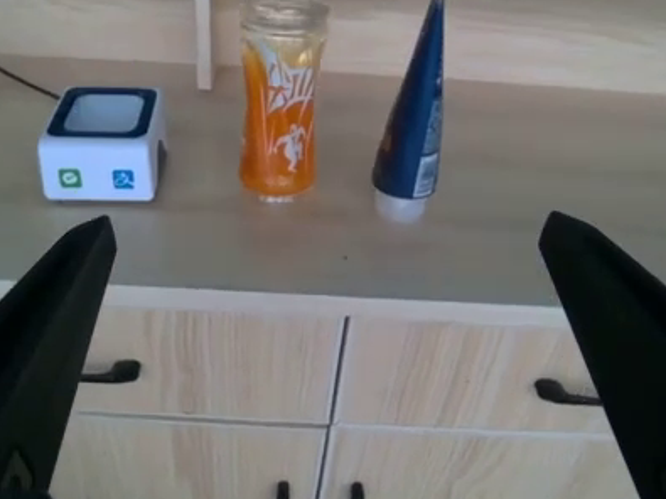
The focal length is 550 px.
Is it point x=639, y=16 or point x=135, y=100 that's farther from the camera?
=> Point x=639, y=16
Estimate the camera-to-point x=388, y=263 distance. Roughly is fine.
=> Roughly 42 centimetres
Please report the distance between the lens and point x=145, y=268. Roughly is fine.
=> Roughly 39 centimetres
